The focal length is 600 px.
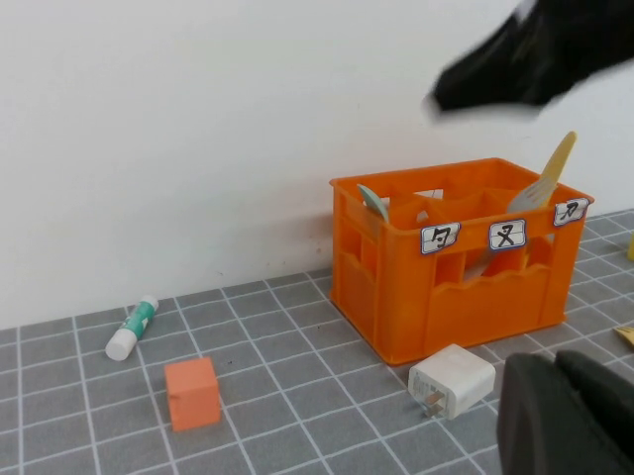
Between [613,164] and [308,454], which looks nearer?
[308,454]

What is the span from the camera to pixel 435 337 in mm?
534

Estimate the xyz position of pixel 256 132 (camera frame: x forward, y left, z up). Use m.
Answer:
(0.598, 0.058, 0.115)

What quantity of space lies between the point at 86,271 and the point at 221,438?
239mm

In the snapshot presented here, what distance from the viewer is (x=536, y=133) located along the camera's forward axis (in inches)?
29.14

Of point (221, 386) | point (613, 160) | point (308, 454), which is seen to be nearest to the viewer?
point (308, 454)

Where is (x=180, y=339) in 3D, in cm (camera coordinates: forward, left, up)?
(56.6, 12.6, -8.8)

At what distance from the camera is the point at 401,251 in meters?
0.478

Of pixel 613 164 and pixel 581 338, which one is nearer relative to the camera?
pixel 581 338

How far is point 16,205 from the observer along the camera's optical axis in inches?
21.26

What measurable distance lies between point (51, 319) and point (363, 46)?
16.24 inches

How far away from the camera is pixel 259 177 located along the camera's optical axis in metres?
0.620

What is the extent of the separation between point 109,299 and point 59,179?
0.134 metres

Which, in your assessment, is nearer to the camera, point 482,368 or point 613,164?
point 482,368

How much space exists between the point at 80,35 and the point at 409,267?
0.334 metres

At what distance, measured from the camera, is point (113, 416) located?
1.549 ft

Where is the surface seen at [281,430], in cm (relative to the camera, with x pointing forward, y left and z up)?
(45.9, 2.5, -14.1)

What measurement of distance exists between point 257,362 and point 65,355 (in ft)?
0.564

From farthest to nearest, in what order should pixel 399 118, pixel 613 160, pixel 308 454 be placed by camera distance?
1. pixel 613 160
2. pixel 399 118
3. pixel 308 454

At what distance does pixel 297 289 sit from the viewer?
0.652 meters

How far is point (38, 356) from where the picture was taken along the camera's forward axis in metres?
0.541

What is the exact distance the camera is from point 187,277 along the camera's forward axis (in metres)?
0.636

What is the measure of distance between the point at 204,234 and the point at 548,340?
355 mm
